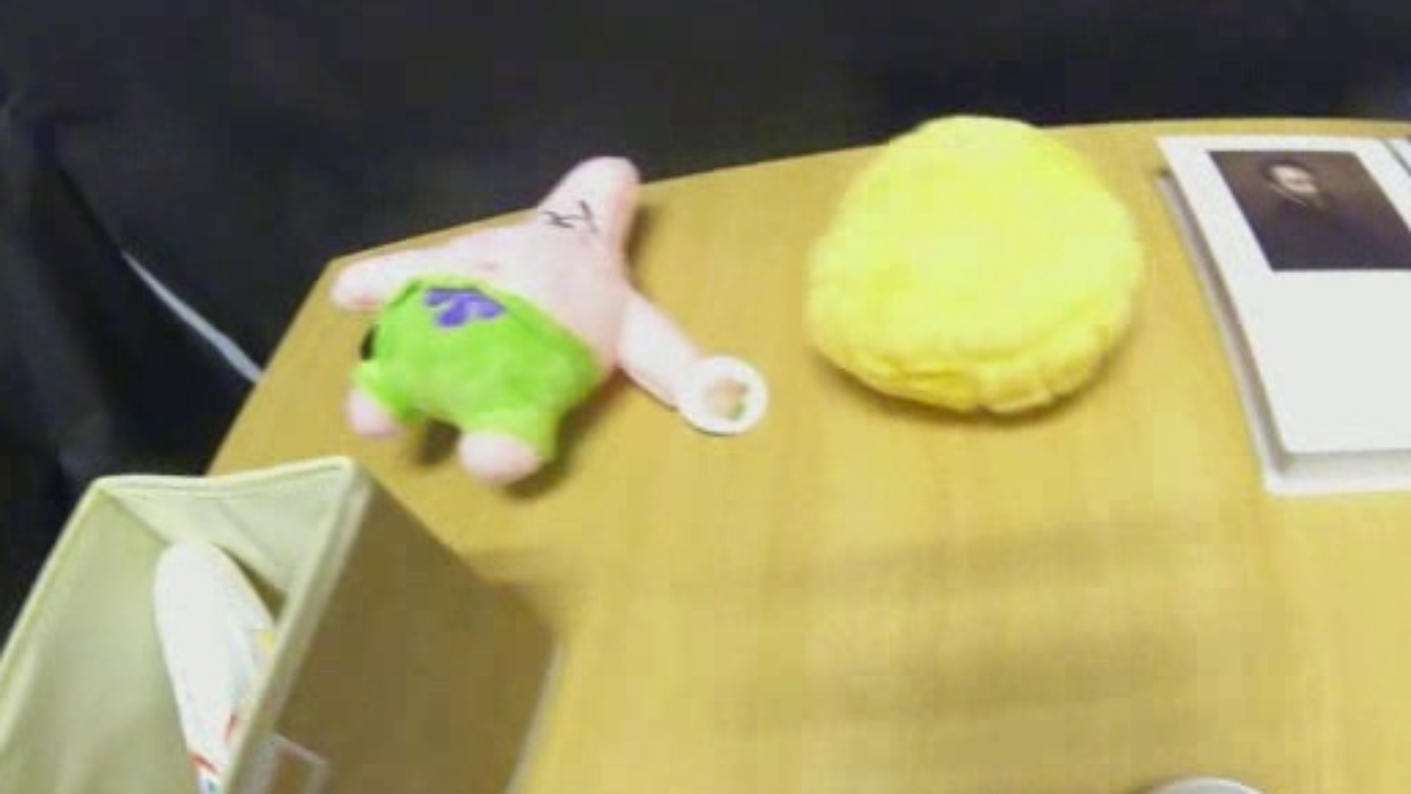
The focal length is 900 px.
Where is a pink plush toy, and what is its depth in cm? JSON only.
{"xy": [514, 317], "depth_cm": 48.6}
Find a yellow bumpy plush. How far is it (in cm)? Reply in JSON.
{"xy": [978, 254], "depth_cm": 37.2}
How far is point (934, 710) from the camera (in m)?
0.35
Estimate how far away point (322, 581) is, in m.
0.32
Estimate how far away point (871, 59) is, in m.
0.59
